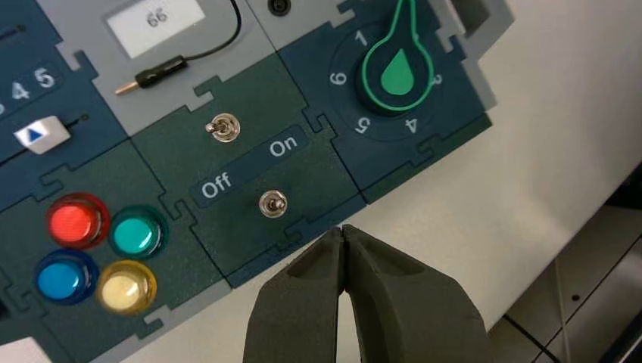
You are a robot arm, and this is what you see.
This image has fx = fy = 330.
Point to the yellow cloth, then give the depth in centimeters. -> I don't see a yellow cloth.
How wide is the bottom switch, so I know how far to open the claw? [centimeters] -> ~1.7 cm
